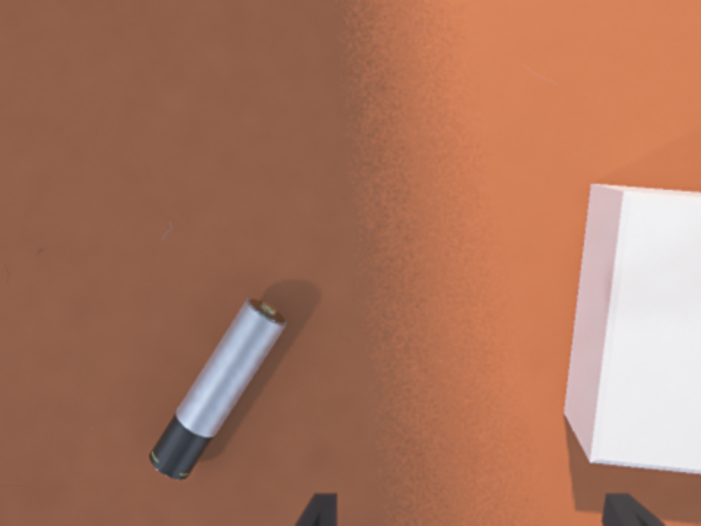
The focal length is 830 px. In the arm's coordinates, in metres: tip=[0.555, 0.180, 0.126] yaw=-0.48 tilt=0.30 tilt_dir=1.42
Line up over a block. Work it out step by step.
Block: at (697, 335)
Where the gripper would land: (453, 372)
Error right in the image ≈ 0.042 m
Error up in the image ≈ 0.016 m
Image right, in the arm's axes = (cos(yaw), sin(yaw)) = (cos(-0.48), sin(-0.48)) = (0.887, -0.462)
Image up, in the arm's axes = (-sin(yaw), cos(yaw)) = (0.462, 0.887)
Move = error right * image right + error up * image up = 0.042 * (0.887, -0.462) + 0.016 * (0.462, 0.887) = (0.045, -0.005) m
Goal = tip + move = (0.555, 0.180) + (0.045, -0.005) = (0.600, 0.175) m
Distance to move = sqrt(0.045^2 + (-0.005)^2) = 0.045 m
Lined up before moving (within 0.02 m)? 0.045 >= 0.02, so no
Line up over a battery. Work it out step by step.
Battery: at (216, 389)
Where the gripper would land: (453, 372)
Error right in the image ≈ -0.053 m
Error up in the image ≈ -0.003 m
Image right, in the arm's axes = (cos(yaw), sin(yaw)) = (cos(-0.48), sin(-0.48)) = (0.887, -0.462)
Image up, in the arm's axes = (-sin(yaw), cos(yaw)) = (0.462, 0.887)
Move = error right * image right + error up * image up = -0.053 * (0.887, -0.462) + (-0.003) * (0.462, 0.887) = (-0.048, 0.022) m
Goal = tip + move = (0.555, 0.180) + (-0.048, 0.022) = (0.507, 0.202) m
Distance to move = sqrt((-0.048)^2 + 0.022^2) = 0.053 m
Lined up before moving (within 0.02 m)? 0.053 >= 0.02, so no
